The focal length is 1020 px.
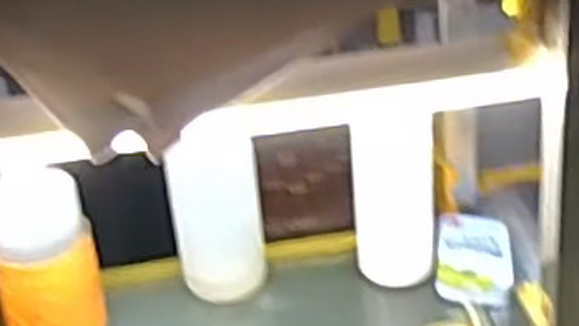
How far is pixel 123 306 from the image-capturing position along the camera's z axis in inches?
34.09

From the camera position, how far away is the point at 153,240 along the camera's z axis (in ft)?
2.843

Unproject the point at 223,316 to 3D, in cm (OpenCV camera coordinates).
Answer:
(-5.6, 13.1, 87.7)

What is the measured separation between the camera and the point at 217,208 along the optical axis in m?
0.858

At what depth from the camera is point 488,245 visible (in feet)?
2.916

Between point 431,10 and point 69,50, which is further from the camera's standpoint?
point 431,10

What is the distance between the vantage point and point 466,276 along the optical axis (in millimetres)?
852

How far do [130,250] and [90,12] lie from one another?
0.868 feet

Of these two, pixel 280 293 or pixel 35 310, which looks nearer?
pixel 35 310

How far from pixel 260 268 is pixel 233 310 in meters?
0.042

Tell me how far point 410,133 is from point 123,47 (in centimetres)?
27.0

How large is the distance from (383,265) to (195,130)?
7.88 inches

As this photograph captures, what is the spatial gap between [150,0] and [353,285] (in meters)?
0.337

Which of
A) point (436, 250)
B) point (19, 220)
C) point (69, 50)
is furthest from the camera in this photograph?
point (436, 250)

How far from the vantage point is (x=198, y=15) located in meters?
0.680

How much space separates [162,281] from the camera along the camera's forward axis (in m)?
0.874

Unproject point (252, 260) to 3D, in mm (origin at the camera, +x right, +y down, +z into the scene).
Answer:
(-32, 83, 874)

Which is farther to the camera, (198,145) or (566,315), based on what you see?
(198,145)

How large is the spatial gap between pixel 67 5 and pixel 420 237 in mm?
373

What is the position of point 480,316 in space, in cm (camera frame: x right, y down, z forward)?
(15.5, 12.5, 83.2)

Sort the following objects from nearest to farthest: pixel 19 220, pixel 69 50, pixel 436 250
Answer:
pixel 69 50 → pixel 19 220 → pixel 436 250

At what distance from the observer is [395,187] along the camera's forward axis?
2.793 feet

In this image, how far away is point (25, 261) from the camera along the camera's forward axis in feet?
2.606
